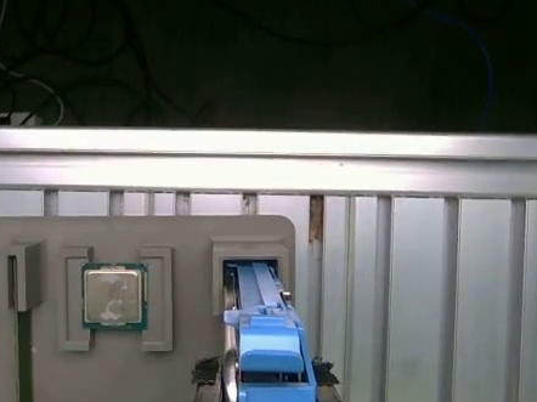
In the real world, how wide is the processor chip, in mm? 35
